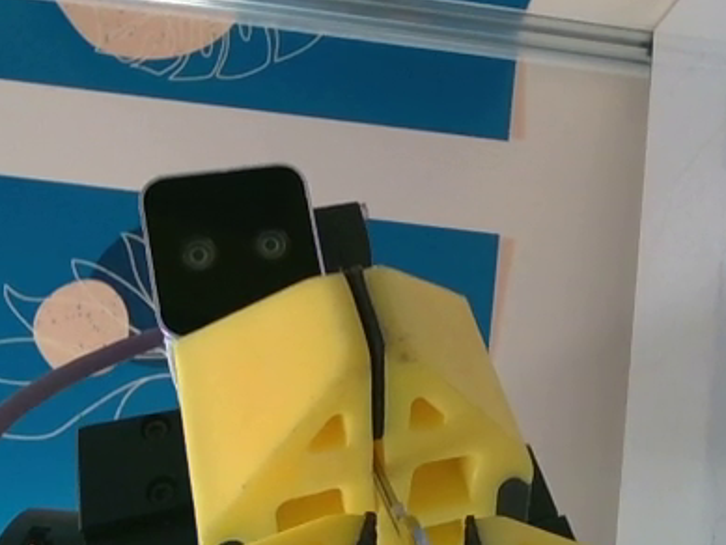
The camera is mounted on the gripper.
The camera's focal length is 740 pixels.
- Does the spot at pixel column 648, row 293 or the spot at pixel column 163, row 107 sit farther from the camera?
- The spot at pixel column 163, row 107
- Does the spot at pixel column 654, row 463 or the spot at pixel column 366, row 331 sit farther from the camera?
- The spot at pixel column 654, row 463
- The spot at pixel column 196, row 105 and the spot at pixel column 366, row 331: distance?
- 78.9 centimetres
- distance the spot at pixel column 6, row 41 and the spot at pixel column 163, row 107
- 19.2 centimetres
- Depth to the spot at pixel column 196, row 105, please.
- 83.4 centimetres
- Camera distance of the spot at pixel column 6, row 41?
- 84.8 centimetres
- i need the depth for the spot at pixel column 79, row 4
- 85.1 centimetres
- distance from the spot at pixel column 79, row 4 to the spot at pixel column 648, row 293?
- 69.4 centimetres
